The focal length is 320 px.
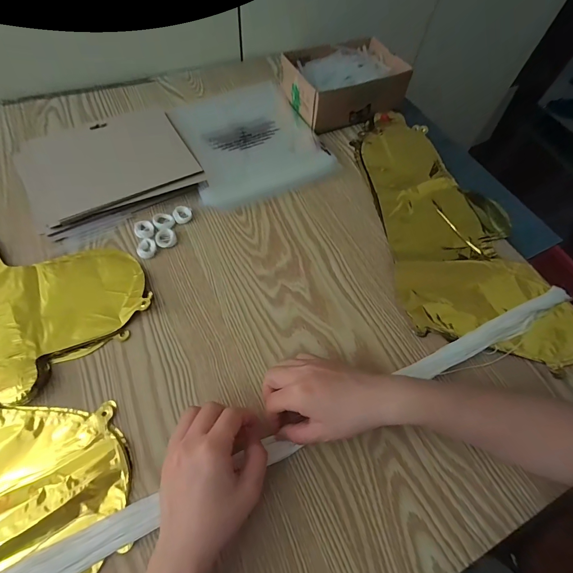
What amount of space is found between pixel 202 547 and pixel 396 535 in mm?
171

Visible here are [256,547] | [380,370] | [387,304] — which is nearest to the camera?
[256,547]

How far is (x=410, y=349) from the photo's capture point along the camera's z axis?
0.367 meters

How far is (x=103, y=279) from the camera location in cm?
38.1

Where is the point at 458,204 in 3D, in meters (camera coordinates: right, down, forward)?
(0.254, -0.121, 0.473)

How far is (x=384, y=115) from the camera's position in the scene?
1.848 feet

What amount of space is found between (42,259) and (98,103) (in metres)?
0.321

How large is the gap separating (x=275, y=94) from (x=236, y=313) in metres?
0.420

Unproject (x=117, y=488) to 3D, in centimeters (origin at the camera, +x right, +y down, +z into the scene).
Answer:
(-15.0, 17.9, 28.4)

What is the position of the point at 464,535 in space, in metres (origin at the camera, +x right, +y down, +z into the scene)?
(0.158, 0.220, 0.283)

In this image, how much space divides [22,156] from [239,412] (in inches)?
19.76

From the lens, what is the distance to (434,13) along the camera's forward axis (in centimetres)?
75.4

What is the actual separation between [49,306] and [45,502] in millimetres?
191

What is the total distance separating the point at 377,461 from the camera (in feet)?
1.010

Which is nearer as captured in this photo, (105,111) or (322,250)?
(322,250)

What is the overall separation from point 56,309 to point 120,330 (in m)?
0.077

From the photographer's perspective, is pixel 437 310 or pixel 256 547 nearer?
pixel 256 547

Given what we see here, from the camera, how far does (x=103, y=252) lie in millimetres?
402

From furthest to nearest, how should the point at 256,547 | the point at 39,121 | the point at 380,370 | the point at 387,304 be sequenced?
1. the point at 39,121
2. the point at 387,304
3. the point at 380,370
4. the point at 256,547

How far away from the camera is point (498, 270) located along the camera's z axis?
1.382ft

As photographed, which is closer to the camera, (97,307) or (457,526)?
(457,526)

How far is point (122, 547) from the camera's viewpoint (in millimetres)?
263

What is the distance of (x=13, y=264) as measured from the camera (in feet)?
1.265
